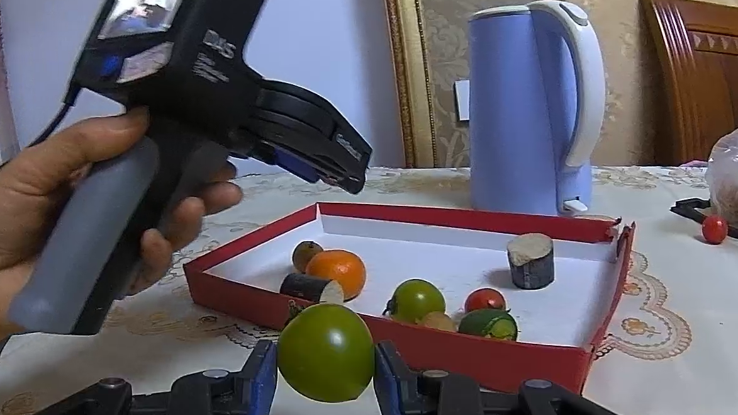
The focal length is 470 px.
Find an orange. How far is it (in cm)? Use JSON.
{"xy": [335, 264], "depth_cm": 34.8}
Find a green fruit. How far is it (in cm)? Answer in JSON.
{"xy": [324, 349], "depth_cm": 12.7}
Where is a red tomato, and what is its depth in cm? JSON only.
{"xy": [715, 227], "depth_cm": 32.8}
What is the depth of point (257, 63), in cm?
113.2
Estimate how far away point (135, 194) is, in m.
0.19
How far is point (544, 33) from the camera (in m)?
0.41
